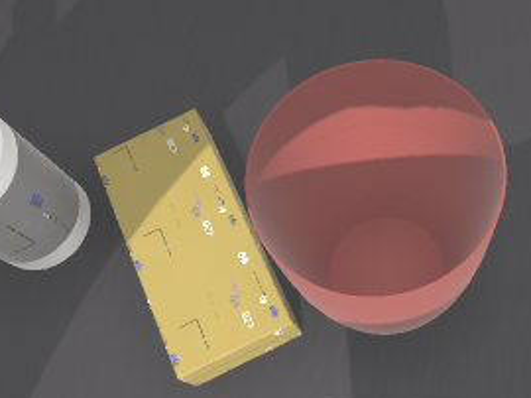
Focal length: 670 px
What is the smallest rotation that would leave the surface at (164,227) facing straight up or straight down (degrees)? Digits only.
0
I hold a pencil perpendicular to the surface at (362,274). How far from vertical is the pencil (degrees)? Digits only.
0
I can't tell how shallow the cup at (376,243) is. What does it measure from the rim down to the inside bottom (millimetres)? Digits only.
131
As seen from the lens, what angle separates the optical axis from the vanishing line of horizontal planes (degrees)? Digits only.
64
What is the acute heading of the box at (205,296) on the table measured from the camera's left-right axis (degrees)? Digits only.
67
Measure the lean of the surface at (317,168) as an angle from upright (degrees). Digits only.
5
